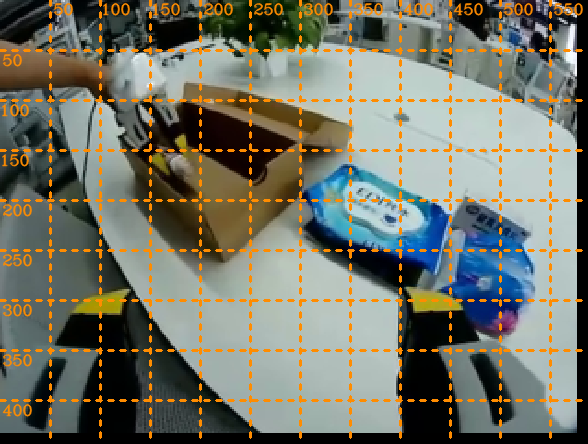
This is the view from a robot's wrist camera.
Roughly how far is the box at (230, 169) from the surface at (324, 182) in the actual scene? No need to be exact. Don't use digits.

one hundred seventy-nine millimetres

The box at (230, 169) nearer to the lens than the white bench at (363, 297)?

nope

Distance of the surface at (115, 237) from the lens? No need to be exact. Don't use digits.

three hundred thirty-three millimetres

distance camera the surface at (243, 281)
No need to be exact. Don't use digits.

two hundred eighty-eight millimetres

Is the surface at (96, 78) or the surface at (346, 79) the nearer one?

the surface at (96, 78)

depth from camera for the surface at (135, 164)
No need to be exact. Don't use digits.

three hundred fifty-nine millimetres

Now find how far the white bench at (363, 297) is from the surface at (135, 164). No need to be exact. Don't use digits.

three hundred eighty-seven millimetres

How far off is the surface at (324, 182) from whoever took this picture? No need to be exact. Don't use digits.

three hundred nineteen millimetres

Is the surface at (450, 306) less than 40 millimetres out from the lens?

nope

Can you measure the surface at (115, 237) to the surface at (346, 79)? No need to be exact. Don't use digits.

seven hundred sixteen millimetres

